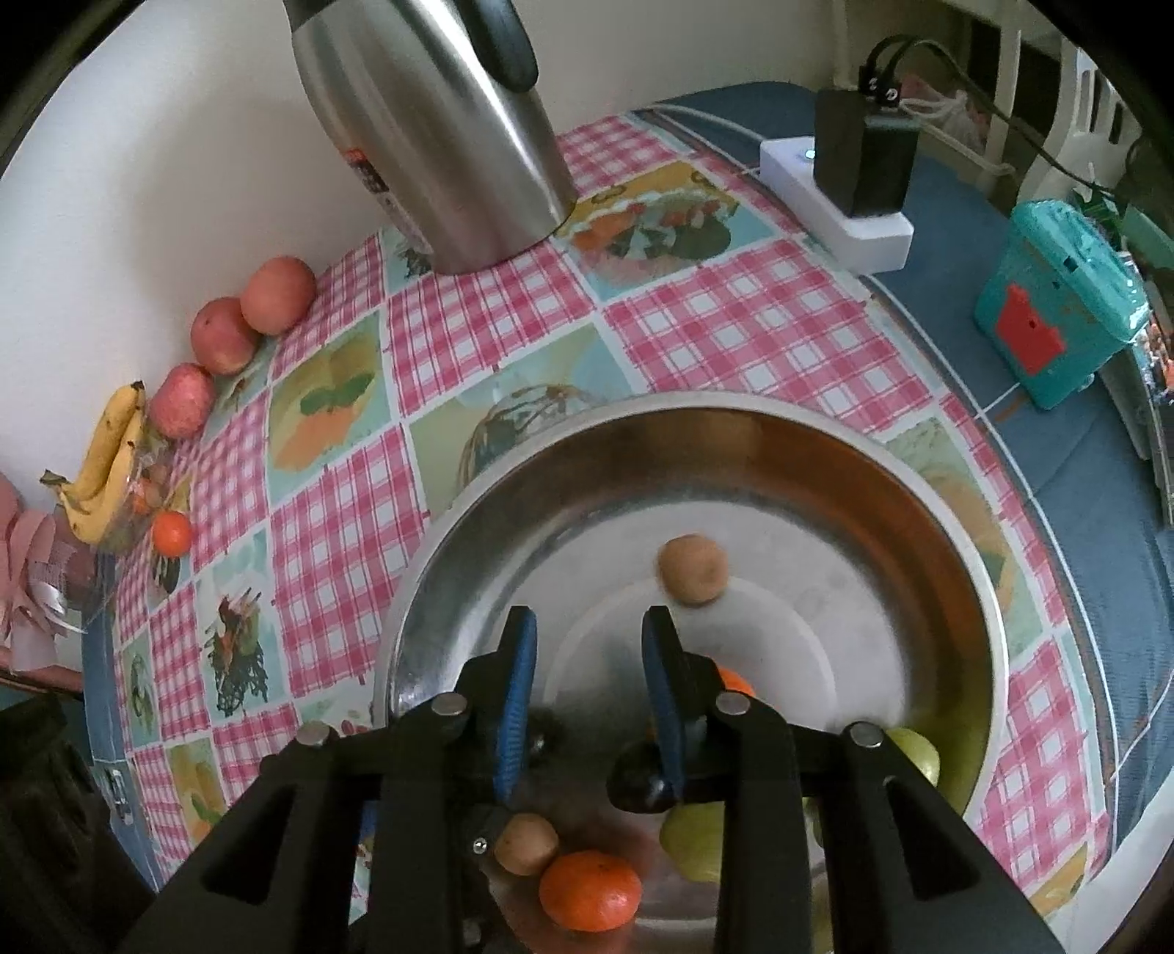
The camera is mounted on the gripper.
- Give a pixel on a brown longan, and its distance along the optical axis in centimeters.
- <691, 569>, 16.5 cm
